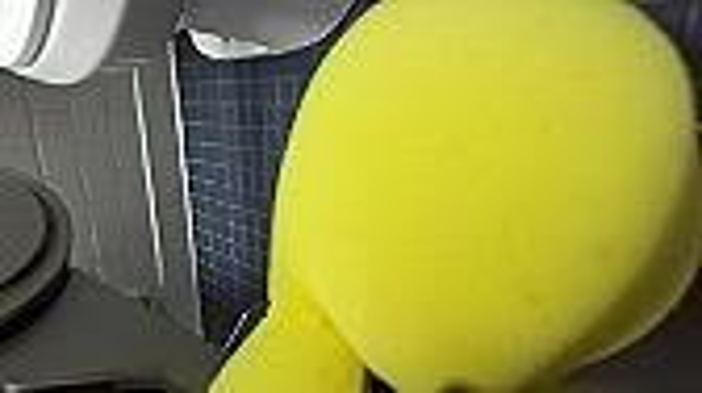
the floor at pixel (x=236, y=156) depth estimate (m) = 0.919
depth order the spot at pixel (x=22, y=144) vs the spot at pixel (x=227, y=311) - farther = spot at pixel (x=227, y=311)
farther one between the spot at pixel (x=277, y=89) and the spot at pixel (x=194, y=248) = spot at pixel (x=194, y=248)
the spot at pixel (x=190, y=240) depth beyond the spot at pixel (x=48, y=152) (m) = 0.308
